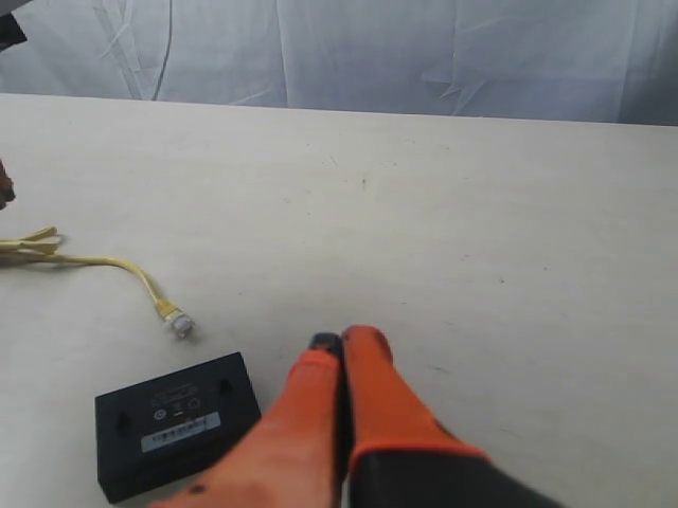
What gripper opening do I need for the box?
5.8cm
Which of the plug or the box is the shorter distance from the camera?
the box
